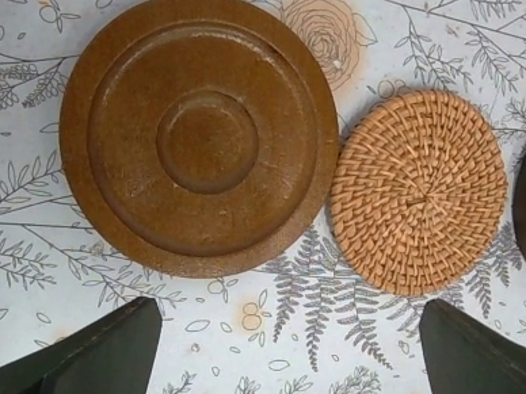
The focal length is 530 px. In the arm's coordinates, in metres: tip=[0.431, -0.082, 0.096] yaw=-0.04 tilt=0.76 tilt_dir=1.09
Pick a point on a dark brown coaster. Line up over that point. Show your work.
Dark brown coaster: pixel (199, 118)
Spot straight below the gripper: (223, 254)
Gap right in the image: about -0.007 m
Gap up in the image: about 0.055 m
Image right, in the arm's axes = (cos(yaw), sin(yaw)) = (cos(-0.04), sin(-0.04)) = (0.999, -0.040)
Image up, in the arm's axes = (-sin(yaw), cos(yaw)) = (0.040, 0.999)
Move = gap right * image right + gap up * image up = -0.007 * (0.999, -0.040) + 0.055 * (0.040, 0.999) = (-0.005, 0.055) m
Goal = tip + move = (0.431, -0.082) + (-0.005, 0.055) = (0.426, -0.027) m
Distance to move = sqrt((-0.005)^2 + 0.055^2) = 0.055 m
Lined up before moving (within 0.02 m)? 0.055 >= 0.02, so no
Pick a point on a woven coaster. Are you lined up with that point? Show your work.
Woven coaster: pixel (420, 176)
Spot straight below the gripper: (223, 254)
Gap right in the image: about 0.096 m
Gap up in the image: about 0.029 m
Image right, in the arm's axes = (cos(yaw), sin(yaw)) = (cos(-0.04), sin(-0.04)) = (0.999, -0.040)
Image up, in the arm's axes = (-sin(yaw), cos(yaw)) = (0.040, 0.999)
Move = gap right * image right + gap up * image up = 0.096 * (0.999, -0.040) + 0.029 * (0.040, 0.999) = (0.097, 0.025) m
Goal = tip + move = (0.431, -0.082) + (0.097, 0.025) = (0.528, -0.057) m
Distance to move = sqrt(0.097^2 + 0.025^2) = 0.100 m
Lined up (within 0.02 m)? 0.100 >= 0.02, so no
